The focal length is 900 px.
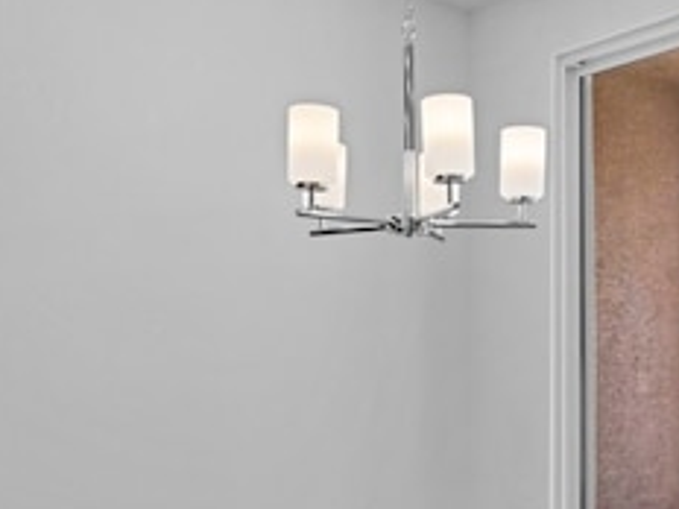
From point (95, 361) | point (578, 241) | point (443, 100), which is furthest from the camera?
point (578, 241)

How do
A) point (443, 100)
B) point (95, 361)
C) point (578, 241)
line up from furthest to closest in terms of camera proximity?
point (578, 241)
point (95, 361)
point (443, 100)

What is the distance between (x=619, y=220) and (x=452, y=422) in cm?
123

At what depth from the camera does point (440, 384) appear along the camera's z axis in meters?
4.16

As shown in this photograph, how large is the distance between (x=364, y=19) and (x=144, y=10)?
39.0 inches

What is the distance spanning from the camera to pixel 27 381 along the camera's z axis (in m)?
3.20

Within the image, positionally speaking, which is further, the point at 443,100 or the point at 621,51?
the point at 621,51

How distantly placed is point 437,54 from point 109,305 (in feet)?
6.49

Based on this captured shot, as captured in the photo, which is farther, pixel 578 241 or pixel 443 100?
pixel 578 241

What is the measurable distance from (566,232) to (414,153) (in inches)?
69.5

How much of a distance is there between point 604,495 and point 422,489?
839 millimetres

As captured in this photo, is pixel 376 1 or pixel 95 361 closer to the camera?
pixel 95 361

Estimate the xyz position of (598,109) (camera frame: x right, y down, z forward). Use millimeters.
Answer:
(1161, -637, 3935)

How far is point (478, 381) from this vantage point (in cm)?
420

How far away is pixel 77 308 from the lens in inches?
130

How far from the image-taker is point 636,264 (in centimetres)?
367

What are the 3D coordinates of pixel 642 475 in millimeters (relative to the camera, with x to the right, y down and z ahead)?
(1283, 933, 3575)

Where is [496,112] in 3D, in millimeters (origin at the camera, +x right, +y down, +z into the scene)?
(761, -664, 4278)

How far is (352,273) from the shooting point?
394 cm

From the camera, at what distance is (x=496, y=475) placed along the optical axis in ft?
13.3

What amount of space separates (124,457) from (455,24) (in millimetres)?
2521

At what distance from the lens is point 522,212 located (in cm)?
403

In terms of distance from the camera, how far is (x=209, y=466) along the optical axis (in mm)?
3503
